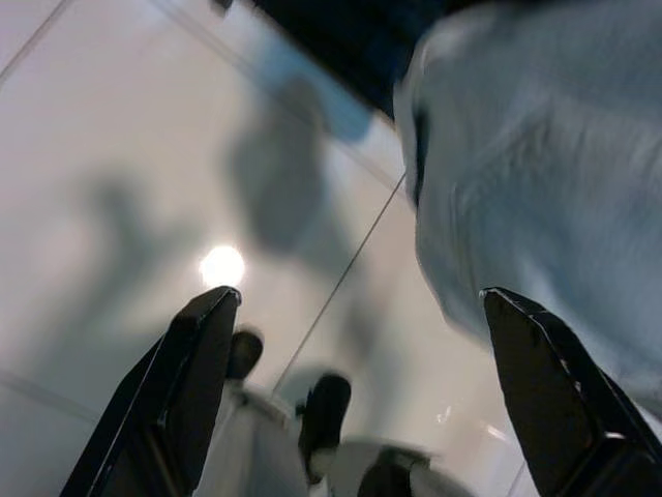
Is point (367, 119) in excess of 1 meter from the lens? Reply YES or NO.

NO

Depth check: which is nearer the camera, point (125, 443) or point (188, 188)?

Point (125, 443)

How much distance separates the camera from point (214, 199), in metres?

0.618 meters

